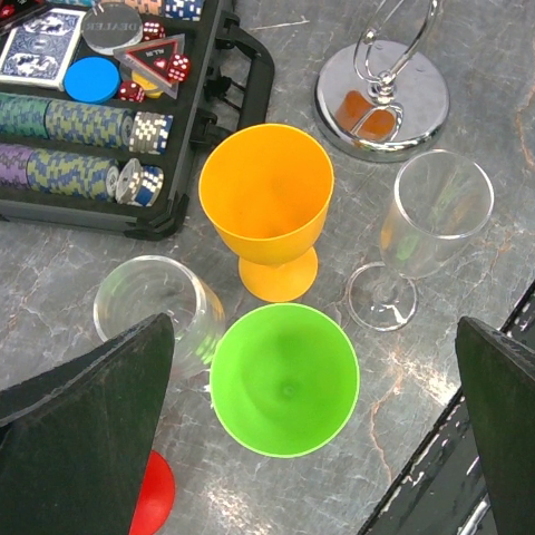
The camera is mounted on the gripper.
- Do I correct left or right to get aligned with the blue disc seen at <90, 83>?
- Left
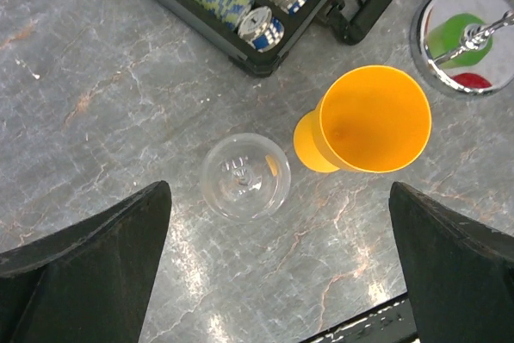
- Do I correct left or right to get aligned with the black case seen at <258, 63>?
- Left
